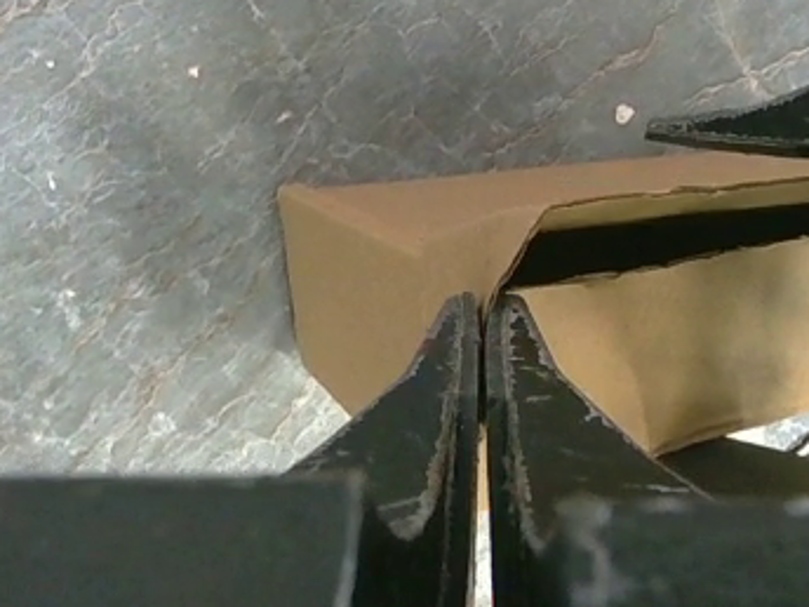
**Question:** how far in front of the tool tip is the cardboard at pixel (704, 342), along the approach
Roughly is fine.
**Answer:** 9 mm

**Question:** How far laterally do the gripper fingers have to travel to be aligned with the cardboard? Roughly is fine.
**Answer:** 41 mm to the right

